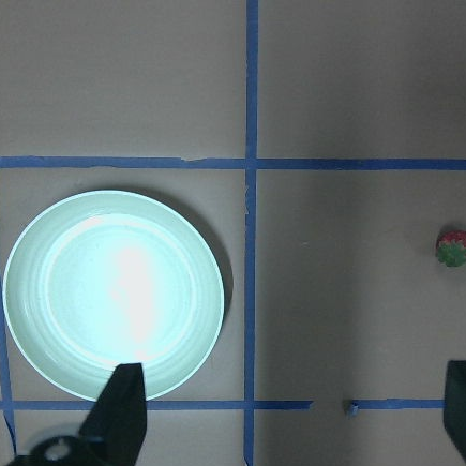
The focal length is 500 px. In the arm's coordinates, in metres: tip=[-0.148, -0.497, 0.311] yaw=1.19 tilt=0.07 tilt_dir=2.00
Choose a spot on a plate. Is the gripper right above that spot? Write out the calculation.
Plate: at (113, 283)
Where the gripper would land: (262, 244)
Error right in the image ~ -0.139 m
Error up in the image ~ -0.032 m
Image right, in the arm's axes = (cos(yaw), sin(yaw)) = (cos(1.19), sin(1.19)) = (0.372, 0.928)
Image up, in the arm's axes = (-sin(yaw), cos(yaw)) = (-0.928, 0.372)
Move = error right * image right + error up * image up = -0.139 * (0.372, 0.928) + (-0.032) * (-0.928, 0.372) = (-0.022, -0.141) m
Goal = tip + move = (-0.148, -0.497) + (-0.022, -0.141) = (-0.170, -0.638) m
Distance to move = sqrt((-0.022)**2 + (-0.141)**2) = 0.143 m
Lined up (within 0.02 m)? 0.143 >= 0.02, so no
